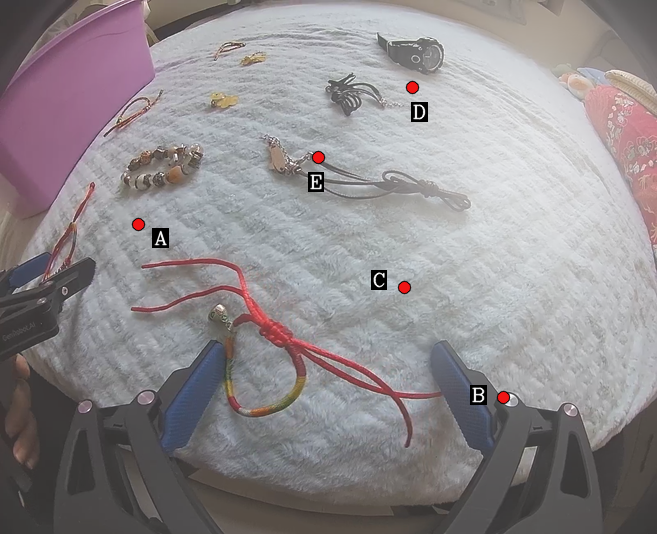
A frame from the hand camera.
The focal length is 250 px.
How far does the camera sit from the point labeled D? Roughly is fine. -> 19 cm
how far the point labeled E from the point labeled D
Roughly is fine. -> 15 cm
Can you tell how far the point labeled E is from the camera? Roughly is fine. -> 14 cm
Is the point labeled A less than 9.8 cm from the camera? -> no
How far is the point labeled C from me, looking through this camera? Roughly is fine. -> 11 cm
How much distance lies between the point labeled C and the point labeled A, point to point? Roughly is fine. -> 16 cm
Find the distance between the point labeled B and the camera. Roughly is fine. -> 6 cm
